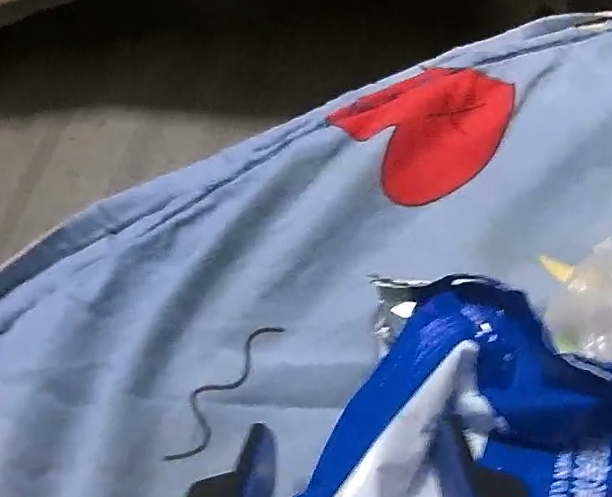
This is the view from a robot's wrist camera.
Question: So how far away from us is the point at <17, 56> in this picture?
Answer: 0.739 m.

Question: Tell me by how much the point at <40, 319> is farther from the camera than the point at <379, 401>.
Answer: 0.056 m.

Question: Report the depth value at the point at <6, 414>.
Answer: 0.156 m.

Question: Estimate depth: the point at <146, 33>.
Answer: 0.700 m.

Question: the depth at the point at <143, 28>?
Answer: 0.709 m.

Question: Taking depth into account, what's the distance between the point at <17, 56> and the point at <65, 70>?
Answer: 0.161 m.

